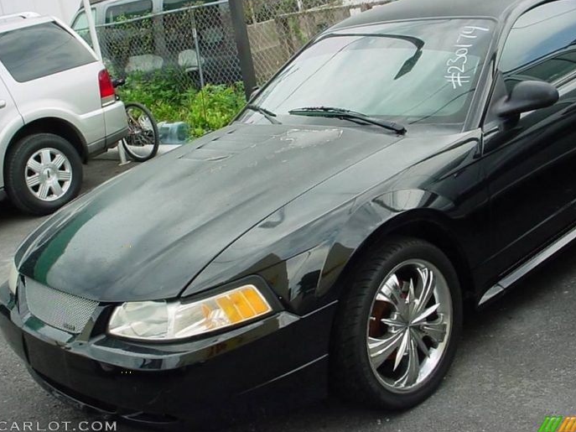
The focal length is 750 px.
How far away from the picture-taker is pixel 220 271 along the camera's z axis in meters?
2.64

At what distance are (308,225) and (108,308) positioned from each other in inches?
30.9

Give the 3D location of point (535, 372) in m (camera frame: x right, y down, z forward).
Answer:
(1.06, 0.67, 3.24)

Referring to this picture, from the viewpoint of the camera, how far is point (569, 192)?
12.4ft

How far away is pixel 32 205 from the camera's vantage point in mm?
6956

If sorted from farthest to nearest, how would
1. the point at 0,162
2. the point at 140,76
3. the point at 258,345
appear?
the point at 140,76, the point at 0,162, the point at 258,345

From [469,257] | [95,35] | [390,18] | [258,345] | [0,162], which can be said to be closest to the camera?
[258,345]

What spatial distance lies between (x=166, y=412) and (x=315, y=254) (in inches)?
29.7

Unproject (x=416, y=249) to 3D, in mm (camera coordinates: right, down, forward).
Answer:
(512, 134, 2998)

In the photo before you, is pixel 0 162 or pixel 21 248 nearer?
pixel 21 248

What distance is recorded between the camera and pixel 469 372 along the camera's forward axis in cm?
333

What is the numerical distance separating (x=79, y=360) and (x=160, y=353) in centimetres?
34

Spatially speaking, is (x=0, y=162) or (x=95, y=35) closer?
(x=0, y=162)

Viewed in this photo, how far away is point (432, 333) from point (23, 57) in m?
5.52

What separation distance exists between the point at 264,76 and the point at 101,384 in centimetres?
719

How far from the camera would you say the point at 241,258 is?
2.68 metres

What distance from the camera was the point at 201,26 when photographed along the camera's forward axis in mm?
9799

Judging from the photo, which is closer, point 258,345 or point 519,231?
point 258,345

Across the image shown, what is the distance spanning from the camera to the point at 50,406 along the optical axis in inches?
138

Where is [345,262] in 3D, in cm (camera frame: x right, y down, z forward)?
(21, 17, 274)

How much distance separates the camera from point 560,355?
3342 millimetres

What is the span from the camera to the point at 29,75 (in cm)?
714

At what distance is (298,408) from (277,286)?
1.92 ft
